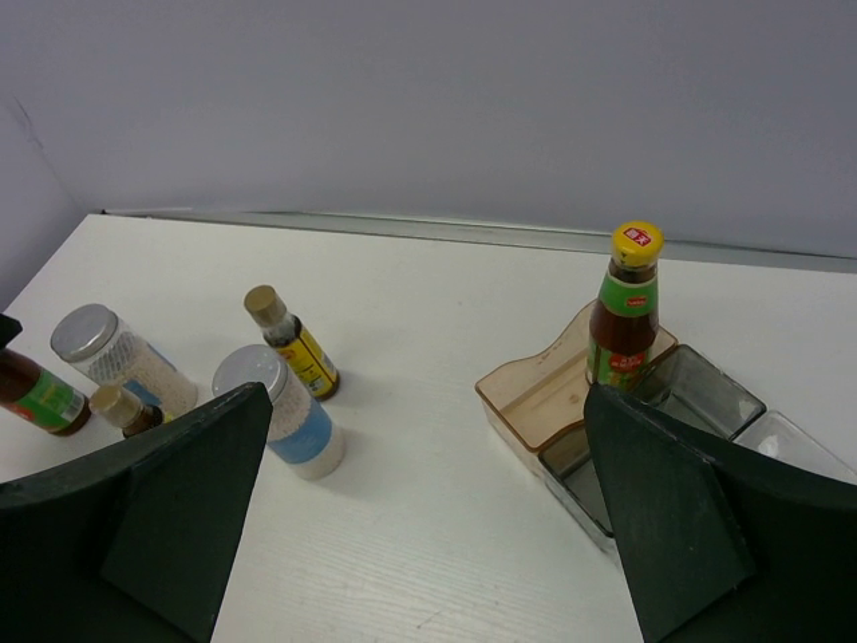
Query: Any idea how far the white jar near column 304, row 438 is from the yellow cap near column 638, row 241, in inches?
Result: 11.8 in
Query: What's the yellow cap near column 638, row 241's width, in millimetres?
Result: 31 mm
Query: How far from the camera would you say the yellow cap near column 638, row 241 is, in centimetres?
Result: 34.4 cm
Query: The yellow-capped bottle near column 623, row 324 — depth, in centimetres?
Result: 39.2 cm
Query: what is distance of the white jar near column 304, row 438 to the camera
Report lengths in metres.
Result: 0.443 m
